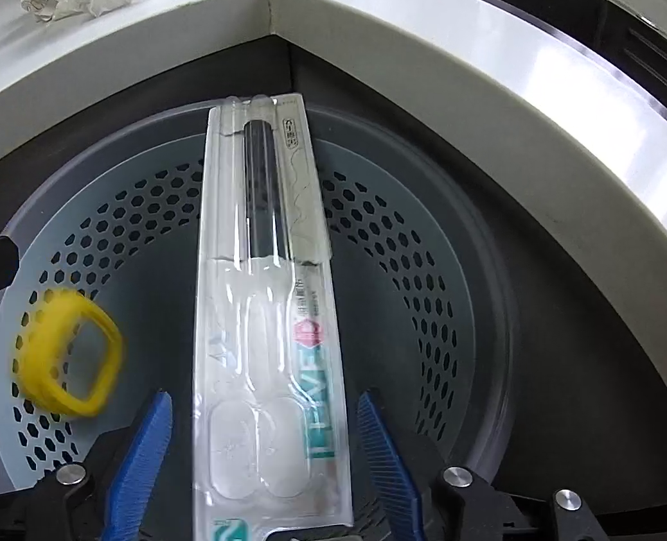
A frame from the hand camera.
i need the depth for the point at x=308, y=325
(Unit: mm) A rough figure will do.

130

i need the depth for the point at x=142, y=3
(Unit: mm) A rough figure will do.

177

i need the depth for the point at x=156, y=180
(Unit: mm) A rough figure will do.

232

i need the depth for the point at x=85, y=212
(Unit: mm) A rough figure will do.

208

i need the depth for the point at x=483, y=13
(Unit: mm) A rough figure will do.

164

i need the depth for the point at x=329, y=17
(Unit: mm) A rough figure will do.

166

